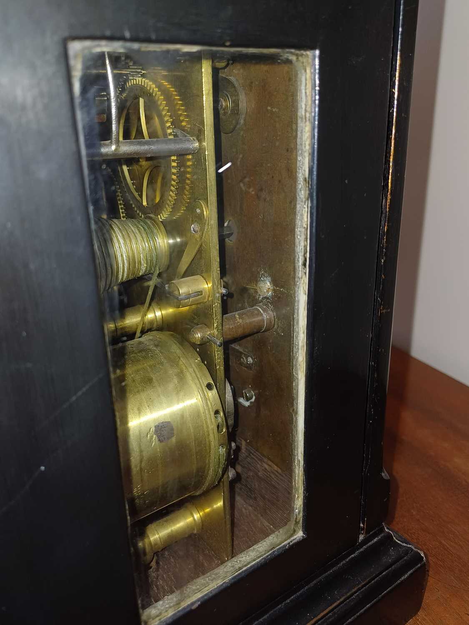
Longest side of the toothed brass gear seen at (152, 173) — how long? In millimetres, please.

46

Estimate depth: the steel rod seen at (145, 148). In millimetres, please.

253

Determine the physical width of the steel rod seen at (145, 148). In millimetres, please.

5

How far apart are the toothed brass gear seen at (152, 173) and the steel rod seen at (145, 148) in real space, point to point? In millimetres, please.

36

